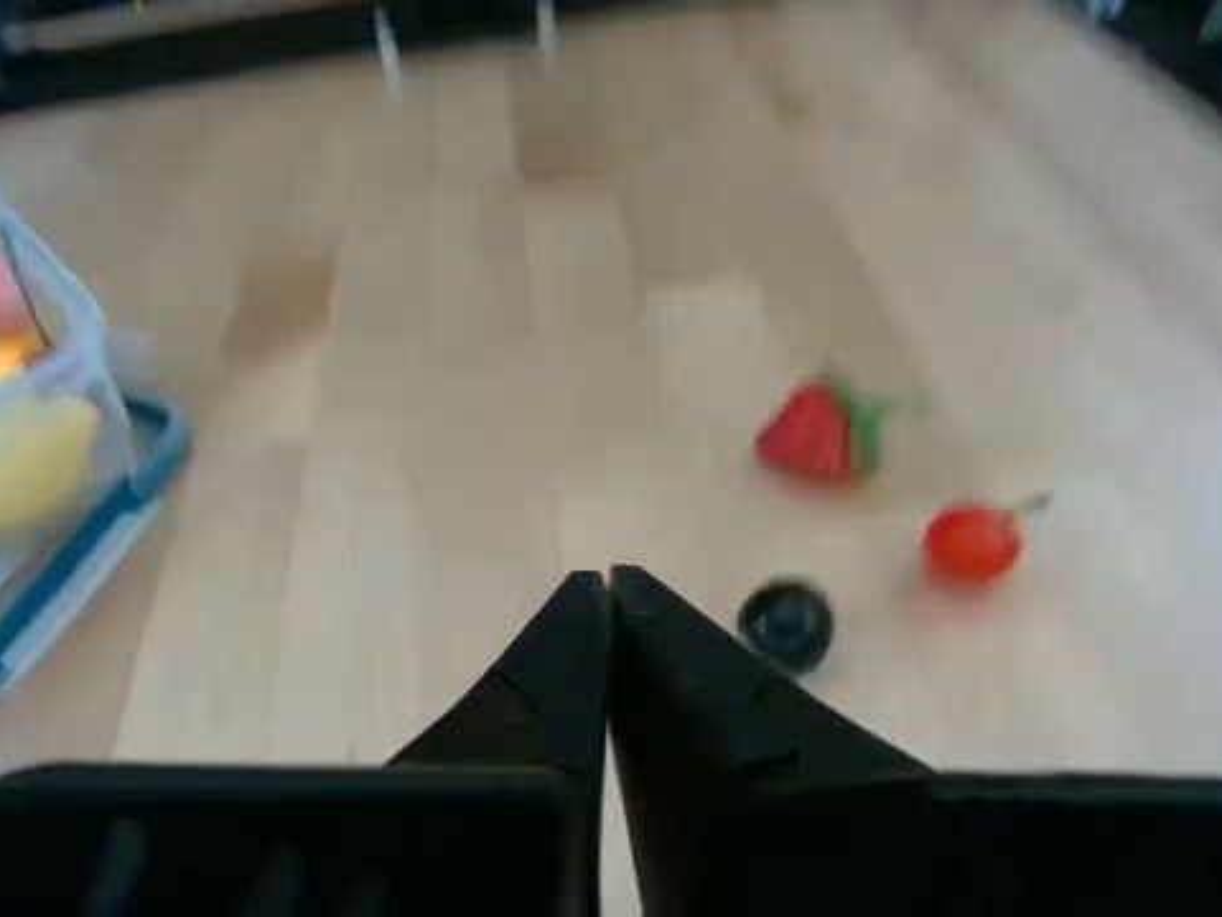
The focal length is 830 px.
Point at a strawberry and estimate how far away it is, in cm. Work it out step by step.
Position in the image: (821, 434)
Endpoints: (782, 409), (877, 464)
Size in the image = √((877 - 782)² + (464 - 409)²) = 110 px
True size ≈ 3.5 cm
Distance = focal length · true size / size in the image = 830 · 3.5 / 110 = 26.4 cm
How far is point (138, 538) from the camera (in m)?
0.291
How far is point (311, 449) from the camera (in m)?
0.311
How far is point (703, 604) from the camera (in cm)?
24.5
